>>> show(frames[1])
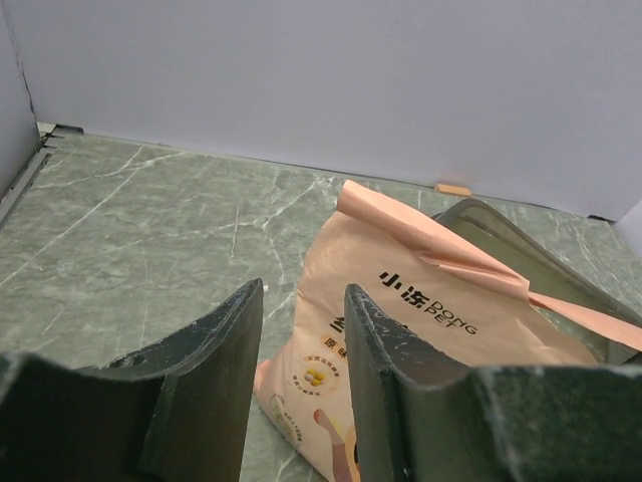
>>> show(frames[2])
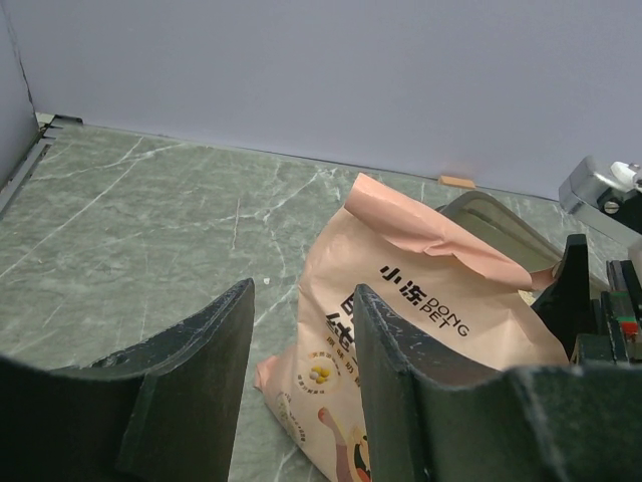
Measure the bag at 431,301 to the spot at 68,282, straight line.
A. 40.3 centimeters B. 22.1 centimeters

A

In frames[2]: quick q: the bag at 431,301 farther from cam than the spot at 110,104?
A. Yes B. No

B

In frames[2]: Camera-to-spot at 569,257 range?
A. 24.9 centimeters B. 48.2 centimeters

A

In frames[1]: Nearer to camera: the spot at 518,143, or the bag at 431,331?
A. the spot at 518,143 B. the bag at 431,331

B

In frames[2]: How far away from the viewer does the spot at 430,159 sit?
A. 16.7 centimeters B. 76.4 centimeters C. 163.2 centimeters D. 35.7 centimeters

B

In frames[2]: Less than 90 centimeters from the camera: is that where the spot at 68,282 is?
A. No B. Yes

B

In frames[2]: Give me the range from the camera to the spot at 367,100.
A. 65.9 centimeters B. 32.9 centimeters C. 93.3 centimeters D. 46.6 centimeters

A

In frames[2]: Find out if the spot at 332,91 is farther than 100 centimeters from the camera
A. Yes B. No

B

